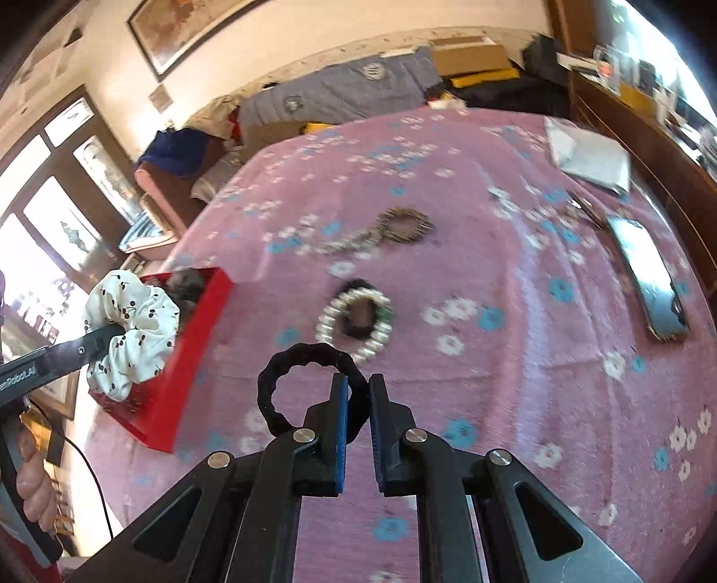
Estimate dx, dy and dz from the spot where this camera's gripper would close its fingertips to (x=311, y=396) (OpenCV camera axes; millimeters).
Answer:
(-37, 36, 93)

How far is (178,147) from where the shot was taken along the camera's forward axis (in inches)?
50.37

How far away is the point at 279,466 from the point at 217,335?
0.907 feet

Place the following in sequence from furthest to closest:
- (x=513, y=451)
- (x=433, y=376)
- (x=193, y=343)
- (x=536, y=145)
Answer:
1. (x=536, y=145)
2. (x=193, y=343)
3. (x=433, y=376)
4. (x=513, y=451)

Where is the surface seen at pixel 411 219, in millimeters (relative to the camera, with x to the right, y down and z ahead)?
(66, -104, 302)

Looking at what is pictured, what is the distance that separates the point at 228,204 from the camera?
0.506 meters

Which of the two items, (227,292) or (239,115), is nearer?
(227,292)

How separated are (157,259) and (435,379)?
3061mm

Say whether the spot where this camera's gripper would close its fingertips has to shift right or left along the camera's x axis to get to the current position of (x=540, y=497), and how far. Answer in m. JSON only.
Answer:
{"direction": "right", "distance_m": 0.045}

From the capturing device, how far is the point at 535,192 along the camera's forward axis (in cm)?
27.2

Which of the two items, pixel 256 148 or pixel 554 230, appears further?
pixel 256 148

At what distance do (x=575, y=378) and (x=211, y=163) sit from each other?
216.2cm

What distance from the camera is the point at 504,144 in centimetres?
34.9

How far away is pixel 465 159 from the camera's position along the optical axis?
0.348 metres

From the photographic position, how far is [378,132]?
0.493 metres

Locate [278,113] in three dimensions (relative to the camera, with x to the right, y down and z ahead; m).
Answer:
(-0.491, -1.283, 1.424)

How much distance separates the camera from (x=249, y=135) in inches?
61.20

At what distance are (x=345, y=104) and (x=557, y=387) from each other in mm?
1666

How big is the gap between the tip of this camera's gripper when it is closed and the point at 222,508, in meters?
0.088

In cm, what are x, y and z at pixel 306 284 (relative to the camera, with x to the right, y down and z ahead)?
(-5.2, -2.8, 29.7)

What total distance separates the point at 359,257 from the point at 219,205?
0.408 m

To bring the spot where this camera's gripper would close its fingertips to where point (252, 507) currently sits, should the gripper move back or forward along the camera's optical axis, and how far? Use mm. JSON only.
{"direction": "back", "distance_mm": 83}

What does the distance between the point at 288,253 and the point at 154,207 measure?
73.12 inches

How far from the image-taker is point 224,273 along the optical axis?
32.3 centimetres

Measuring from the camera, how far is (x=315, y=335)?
0.255 m

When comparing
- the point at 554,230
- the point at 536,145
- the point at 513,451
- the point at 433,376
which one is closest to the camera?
the point at 513,451

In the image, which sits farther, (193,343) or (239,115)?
(239,115)
